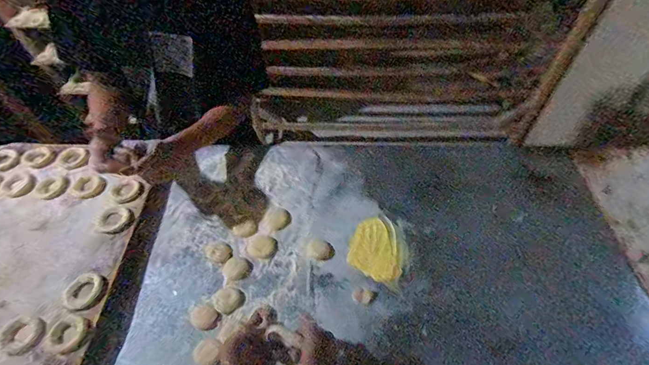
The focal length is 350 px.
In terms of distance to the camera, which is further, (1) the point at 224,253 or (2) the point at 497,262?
(1) the point at 224,253

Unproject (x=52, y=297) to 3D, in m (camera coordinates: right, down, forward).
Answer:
(-0.522, 0.221, 0.679)

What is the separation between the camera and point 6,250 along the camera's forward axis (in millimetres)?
756

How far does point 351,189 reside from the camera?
2.709 feet

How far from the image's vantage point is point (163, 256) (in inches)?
29.34

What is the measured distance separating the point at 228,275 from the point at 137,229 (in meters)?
0.230

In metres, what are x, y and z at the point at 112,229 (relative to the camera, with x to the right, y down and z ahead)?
(-0.455, 0.101, 0.755)

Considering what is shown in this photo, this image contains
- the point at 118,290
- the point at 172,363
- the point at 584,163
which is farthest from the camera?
the point at 584,163

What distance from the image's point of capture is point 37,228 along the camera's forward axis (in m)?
0.782

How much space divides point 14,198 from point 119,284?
38.8cm

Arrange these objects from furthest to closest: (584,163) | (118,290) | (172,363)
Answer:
(584,163), (118,290), (172,363)

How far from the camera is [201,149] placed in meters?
0.888

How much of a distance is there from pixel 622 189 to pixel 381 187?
53.8 cm

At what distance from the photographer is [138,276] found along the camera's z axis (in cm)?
71.9

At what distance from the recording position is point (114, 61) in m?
0.952

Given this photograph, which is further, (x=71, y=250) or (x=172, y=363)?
(x=71, y=250)

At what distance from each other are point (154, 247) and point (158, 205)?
10.3 centimetres

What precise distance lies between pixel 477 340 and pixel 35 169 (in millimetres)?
1055

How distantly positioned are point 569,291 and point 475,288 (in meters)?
0.159

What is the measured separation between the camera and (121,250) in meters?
0.729

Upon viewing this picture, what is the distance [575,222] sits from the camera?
0.720 meters

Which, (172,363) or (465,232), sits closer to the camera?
(172,363)

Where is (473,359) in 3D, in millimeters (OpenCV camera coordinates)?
(242, 287, 560)
